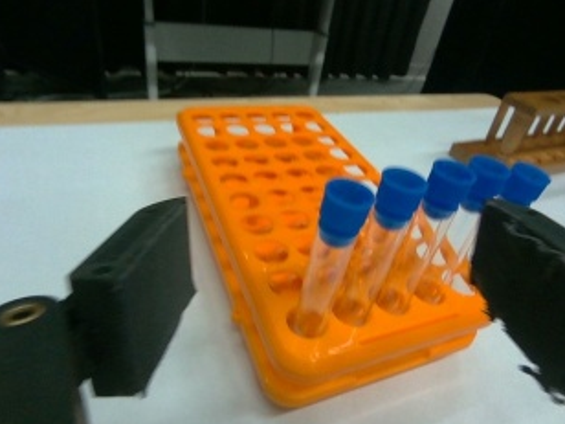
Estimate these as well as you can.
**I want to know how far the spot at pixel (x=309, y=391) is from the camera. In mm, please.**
177

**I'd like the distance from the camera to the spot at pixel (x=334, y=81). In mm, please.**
2499

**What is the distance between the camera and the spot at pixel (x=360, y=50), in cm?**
247.1

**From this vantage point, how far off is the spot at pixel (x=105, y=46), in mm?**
1955

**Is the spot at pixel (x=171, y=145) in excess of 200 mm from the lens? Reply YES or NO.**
YES.

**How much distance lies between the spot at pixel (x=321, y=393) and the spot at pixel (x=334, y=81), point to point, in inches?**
98.7

